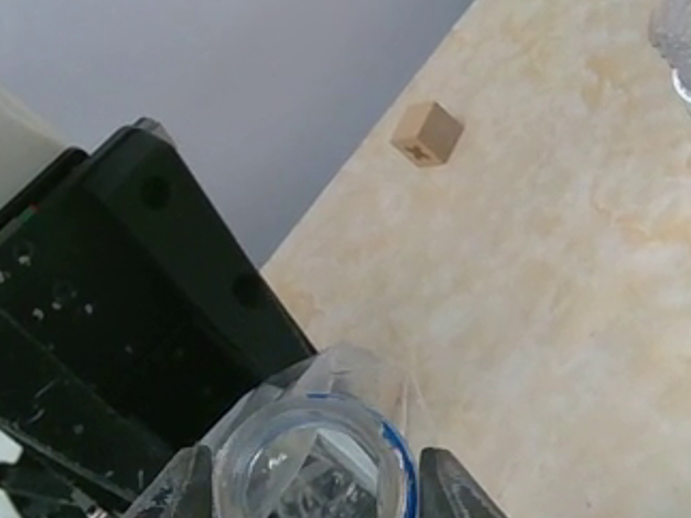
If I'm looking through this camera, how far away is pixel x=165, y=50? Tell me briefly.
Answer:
Seen from the camera, pixel x=165, y=50 lies at a depth of 728 mm.
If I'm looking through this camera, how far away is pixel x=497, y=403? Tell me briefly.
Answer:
Seen from the camera, pixel x=497, y=403 lies at a depth of 460 mm.
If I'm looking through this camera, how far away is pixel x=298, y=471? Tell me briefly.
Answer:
Seen from the camera, pixel x=298, y=471 lies at a depth of 148 mm.
